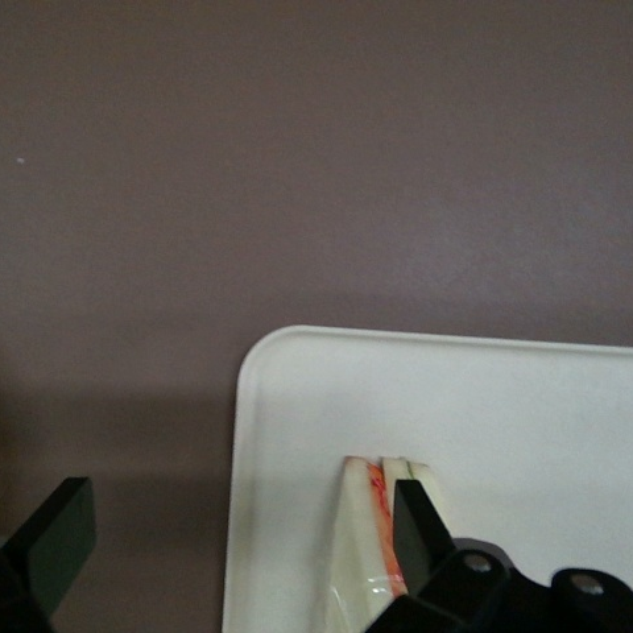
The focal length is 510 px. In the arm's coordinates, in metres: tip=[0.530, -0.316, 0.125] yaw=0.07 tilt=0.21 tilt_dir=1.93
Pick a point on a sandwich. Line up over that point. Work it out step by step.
Sandwich: pixel (365, 541)
Going straight down, the gripper lands at: (276, 425)
Gap right in the image ≈ 0.043 m
Gap up in the image ≈ -0.043 m
Image right, in the arm's axes = (cos(yaw), sin(yaw)) = (cos(0.07), sin(0.07)) = (0.998, 0.070)
Image up, in the arm's axes = (-sin(yaw), cos(yaw)) = (-0.070, 0.998)
Move = gap right × image right + gap up × image up = 0.043 × (0.998, 0.070) + (-0.043) × (-0.070, 0.998) = (0.046, -0.040) m
New position = tip + move = (0.530, -0.316) + (0.046, -0.040) = (0.576, -0.356) m
Distance to move = √(0.046² + (-0.040)²) = 0.061 m
Lined up before moving (within 0.02 m)? 0.061 ≥ 0.02, so no
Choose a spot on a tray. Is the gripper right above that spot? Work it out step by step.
Tray: pixel (521, 421)
Going straight down, the gripper lands at: (276, 425)
Gap right in the image ≈ 0.133 m
Gap up in the image ≈ 0.002 m
Image right, in the arm's axes = (cos(yaw), sin(yaw)) = (cos(0.07), sin(0.07)) = (0.998, 0.070)
Image up, in the arm's axes = (-sin(yaw), cos(yaw)) = (-0.070, 0.998)
Move = gap right × image right + gap up × image up = 0.133 × (0.998, 0.070) + 0.002 × (-0.070, 0.998) = (0.133, 0.011) m
New position = tip + move = (0.530, -0.316) + (0.133, 0.011) = (0.663, -0.305) m
Distance to move = √(0.133² + 0.011²) = 0.133 m
Lined up (within 0.02 m)? 0.133 ≥ 0.02, so no
